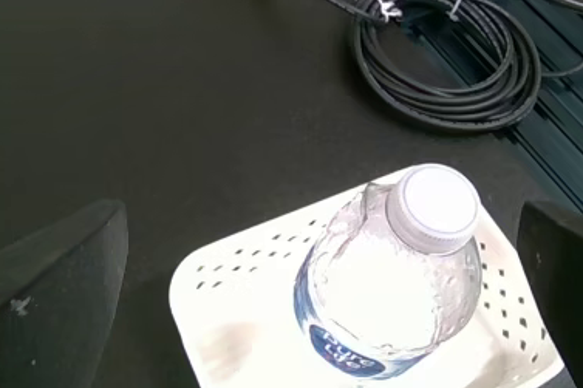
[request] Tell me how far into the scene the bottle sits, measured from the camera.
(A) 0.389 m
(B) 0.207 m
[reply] B
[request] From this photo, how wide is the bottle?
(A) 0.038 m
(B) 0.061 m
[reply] B
